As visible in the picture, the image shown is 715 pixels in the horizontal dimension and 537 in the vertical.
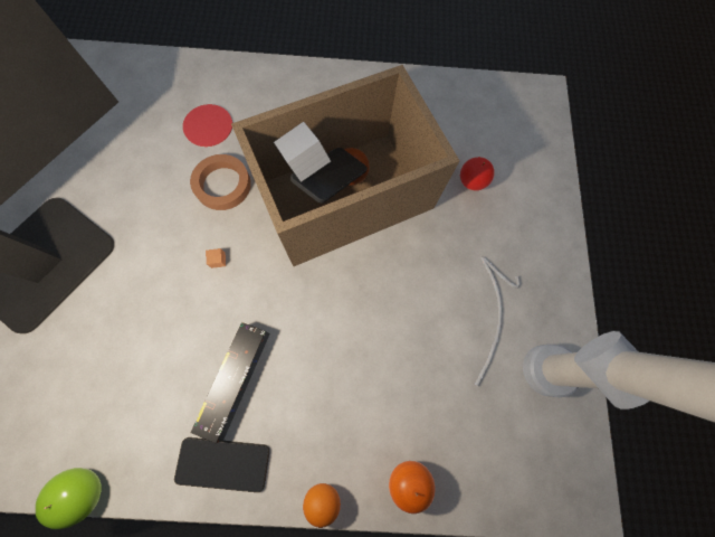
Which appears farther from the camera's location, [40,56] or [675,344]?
[675,344]

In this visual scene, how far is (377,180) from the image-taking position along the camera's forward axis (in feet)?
2.41

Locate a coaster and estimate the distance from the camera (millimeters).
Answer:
(207, 125), 756 millimeters

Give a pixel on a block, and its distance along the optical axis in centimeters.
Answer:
[302,151], 54.2 centimeters

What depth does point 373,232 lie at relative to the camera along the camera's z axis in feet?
2.29

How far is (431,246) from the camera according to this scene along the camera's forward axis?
70.3 cm

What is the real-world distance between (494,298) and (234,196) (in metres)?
0.53

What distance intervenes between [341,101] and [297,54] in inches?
62.84

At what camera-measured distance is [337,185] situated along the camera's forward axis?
60.1 centimetres

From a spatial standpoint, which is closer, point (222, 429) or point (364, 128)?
point (222, 429)

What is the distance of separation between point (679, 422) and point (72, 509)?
198.4 cm

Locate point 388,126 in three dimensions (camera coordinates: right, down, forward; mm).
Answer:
(62, -286, 736)

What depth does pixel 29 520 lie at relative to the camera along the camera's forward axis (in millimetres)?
719

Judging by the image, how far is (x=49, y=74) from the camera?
0.49 metres

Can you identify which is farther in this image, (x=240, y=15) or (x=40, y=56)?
(x=240, y=15)

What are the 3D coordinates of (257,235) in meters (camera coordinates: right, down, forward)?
(-0.192, -0.063, 0.697)

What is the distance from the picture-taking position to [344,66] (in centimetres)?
81.5

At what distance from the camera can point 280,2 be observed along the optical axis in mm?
2019

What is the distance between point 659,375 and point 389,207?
41.0cm

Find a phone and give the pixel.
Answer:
(222,464)
